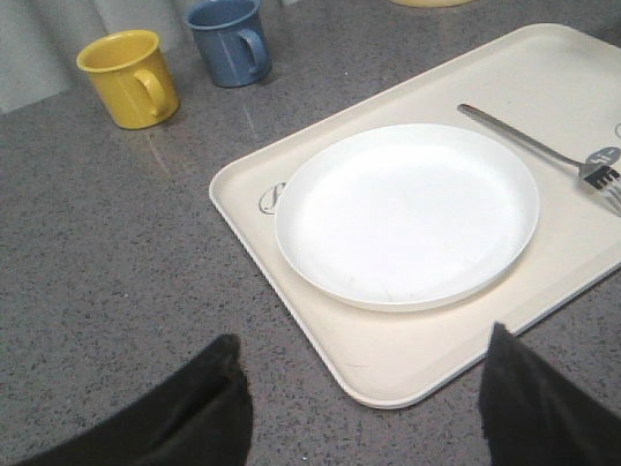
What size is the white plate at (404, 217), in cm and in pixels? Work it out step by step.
True size: about 18.0 cm
Edge pixels: (275, 218), (537, 218)
Apparent size = 537 - 275 = 262 px
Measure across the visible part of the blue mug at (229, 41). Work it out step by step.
True size: about 6.7 cm
Edge pixels: (198, 47), (263, 35)
Apparent size = sqrt((263 - 198)^2 + (47 - 35)^2) = 66 px
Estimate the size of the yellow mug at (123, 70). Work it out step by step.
True size: about 9.3 cm
Edge pixels: (112, 34), (142, 127)
Apparent size = sqrt((142 - 112)^2 + (127 - 34)^2) = 98 px
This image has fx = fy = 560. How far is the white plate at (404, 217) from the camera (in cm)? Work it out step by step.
Depth = focal length * true size / apparent size = 560 * 18.0 / 262 = 38.5 cm
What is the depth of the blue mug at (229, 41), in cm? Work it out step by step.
Depth = focal length * true size / apparent size = 560 * 6.7 / 66 = 56.8 cm
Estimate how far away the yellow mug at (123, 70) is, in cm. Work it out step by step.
Depth = focal length * true size / apparent size = 560 * 9.3 / 98 = 53.1 cm
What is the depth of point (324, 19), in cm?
66.9
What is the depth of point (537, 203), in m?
0.377
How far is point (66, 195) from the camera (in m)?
0.492
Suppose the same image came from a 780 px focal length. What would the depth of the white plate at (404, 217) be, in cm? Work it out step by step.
Depth = focal length * true size / apparent size = 780 * 18.0 / 262 = 53.6 cm
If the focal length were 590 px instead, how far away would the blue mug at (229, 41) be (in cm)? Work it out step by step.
Depth = focal length * true size / apparent size = 590 * 6.7 / 66 = 59.9 cm
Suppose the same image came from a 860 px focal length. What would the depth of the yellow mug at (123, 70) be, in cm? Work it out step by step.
Depth = focal length * true size / apparent size = 860 * 9.3 / 98 = 81.6 cm
